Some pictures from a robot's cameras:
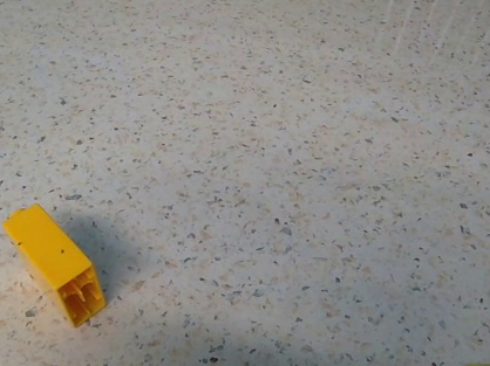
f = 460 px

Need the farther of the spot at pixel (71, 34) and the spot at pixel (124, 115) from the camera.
The spot at pixel (71, 34).

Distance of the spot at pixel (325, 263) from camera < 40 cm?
Yes.

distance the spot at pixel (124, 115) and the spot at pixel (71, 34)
9.5 cm.

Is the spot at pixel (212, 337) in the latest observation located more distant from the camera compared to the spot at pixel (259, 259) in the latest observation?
No.

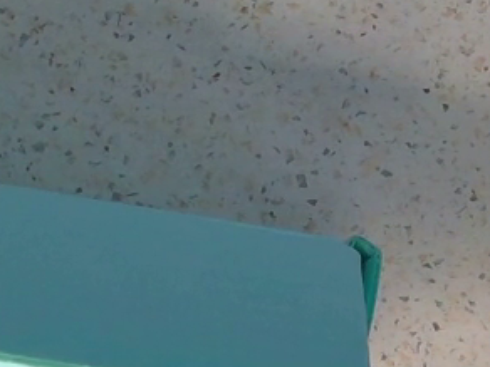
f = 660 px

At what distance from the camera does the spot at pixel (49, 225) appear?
11.2 cm.

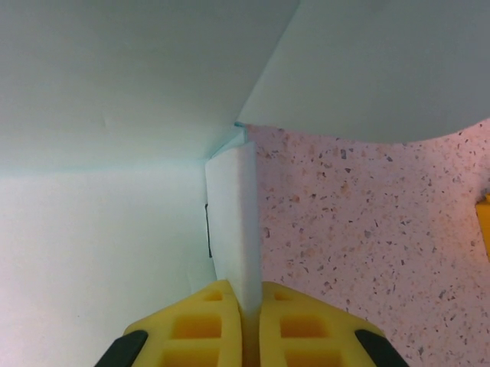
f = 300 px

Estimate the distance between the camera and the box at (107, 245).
9.9 cm.

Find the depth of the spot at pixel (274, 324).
6.6 cm.

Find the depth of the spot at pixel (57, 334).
9.4 cm.

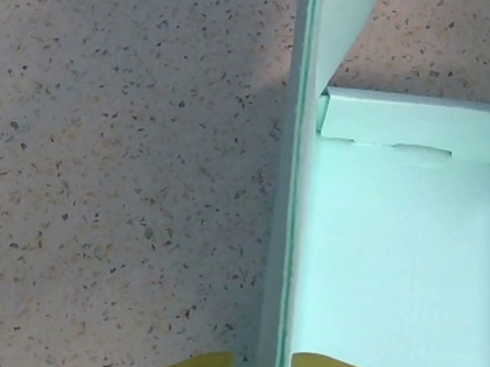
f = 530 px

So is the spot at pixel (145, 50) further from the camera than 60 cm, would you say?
No.

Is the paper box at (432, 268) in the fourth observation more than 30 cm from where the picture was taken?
No.

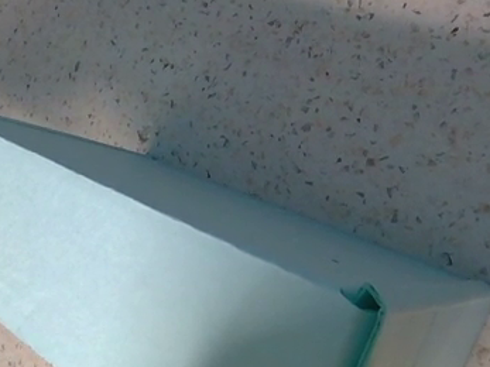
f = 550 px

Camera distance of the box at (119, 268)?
11.2 cm.

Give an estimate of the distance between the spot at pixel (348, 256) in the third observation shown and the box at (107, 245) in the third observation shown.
10.3 cm.

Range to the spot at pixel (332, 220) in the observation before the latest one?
23.7 cm.

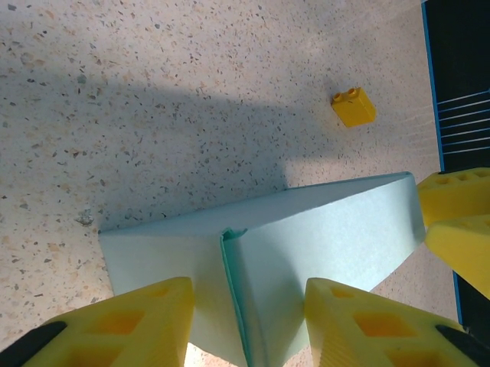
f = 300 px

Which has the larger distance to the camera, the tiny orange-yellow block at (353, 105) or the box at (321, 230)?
The tiny orange-yellow block.

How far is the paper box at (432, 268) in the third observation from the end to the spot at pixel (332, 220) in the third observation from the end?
4.8 cm.

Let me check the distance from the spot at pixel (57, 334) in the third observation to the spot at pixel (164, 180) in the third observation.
5.9 cm.

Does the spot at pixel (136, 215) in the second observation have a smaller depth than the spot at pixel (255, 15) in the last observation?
Yes.

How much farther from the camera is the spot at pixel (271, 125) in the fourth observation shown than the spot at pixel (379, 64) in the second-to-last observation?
5.4 cm.

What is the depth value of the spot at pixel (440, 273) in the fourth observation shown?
23.0 cm.

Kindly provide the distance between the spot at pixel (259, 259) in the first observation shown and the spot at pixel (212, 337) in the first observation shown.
4.2 cm.

